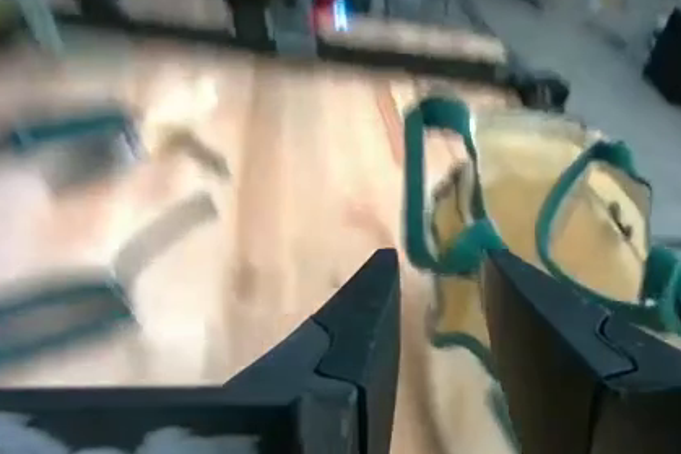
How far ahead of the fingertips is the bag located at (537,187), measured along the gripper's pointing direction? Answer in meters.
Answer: It's 0.194 meters.
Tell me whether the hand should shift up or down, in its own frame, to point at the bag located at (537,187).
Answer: You'd move down.
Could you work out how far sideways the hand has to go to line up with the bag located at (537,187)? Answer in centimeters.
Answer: Best guess: 6.7 centimeters right.
